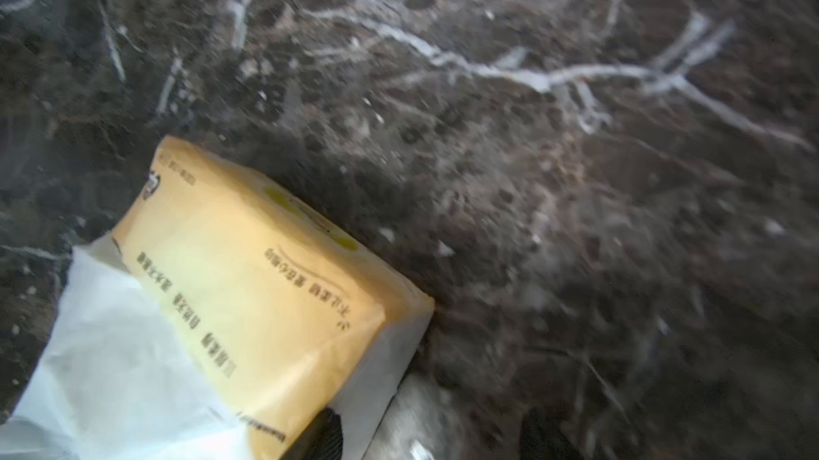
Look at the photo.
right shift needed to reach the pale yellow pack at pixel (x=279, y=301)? no
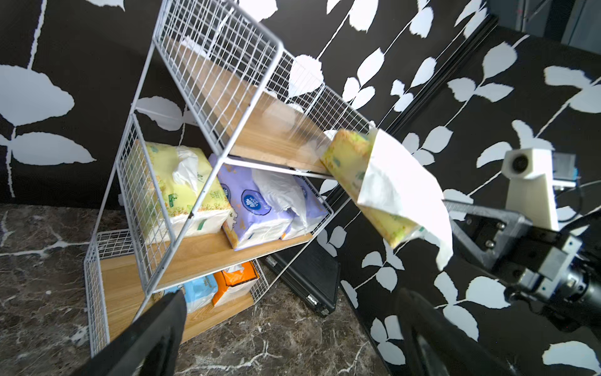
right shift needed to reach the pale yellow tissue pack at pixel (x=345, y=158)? yes
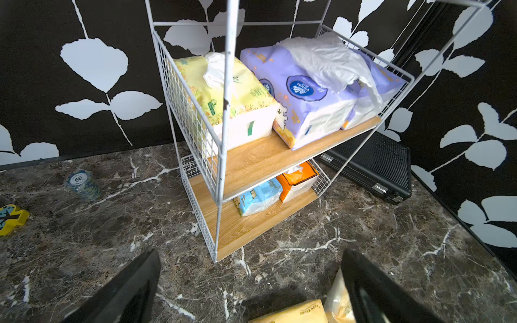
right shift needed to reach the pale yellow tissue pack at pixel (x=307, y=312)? yes
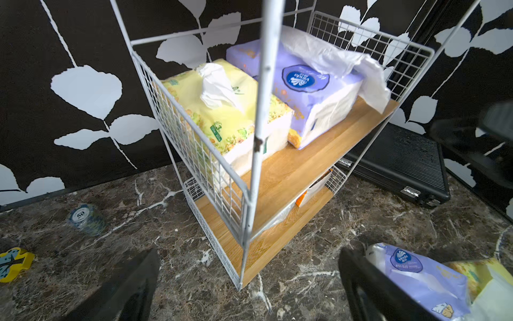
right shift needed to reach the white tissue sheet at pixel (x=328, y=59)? yes
